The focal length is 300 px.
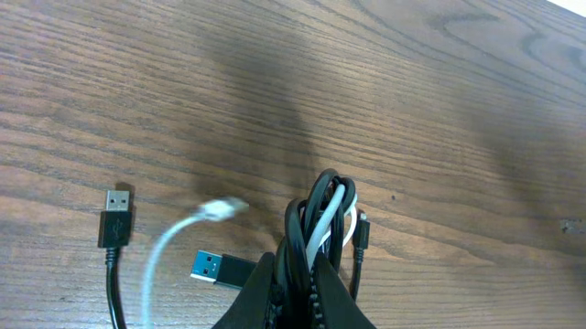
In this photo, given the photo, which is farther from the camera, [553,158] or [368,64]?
[553,158]

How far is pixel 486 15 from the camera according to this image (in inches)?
13.83

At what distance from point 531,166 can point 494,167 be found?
5.6 centimetres

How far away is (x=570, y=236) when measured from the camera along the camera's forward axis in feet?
1.018

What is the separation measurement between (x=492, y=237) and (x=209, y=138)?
0.267m

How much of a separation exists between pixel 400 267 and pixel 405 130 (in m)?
0.119

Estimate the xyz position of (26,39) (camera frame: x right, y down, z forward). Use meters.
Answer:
(-0.170, -0.079, 0.186)

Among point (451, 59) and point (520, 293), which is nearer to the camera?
point (520, 293)

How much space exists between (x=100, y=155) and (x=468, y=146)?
31.2 centimetres

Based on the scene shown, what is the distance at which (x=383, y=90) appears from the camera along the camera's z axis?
27.2 cm

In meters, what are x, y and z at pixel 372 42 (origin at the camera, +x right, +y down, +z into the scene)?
(0.073, -0.116, 0.281)

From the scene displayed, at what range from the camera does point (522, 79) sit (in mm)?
345

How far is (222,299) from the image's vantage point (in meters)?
0.190

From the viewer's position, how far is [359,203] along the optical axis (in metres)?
0.237

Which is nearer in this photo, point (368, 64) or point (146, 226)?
point (146, 226)

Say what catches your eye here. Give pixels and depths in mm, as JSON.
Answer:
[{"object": "blue-tipped USB plug", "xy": [218, 267], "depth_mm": 193}, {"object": "black USB plug", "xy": [114, 215], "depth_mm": 178}]

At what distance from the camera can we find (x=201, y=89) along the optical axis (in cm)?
21.6

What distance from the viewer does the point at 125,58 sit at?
0.204 m
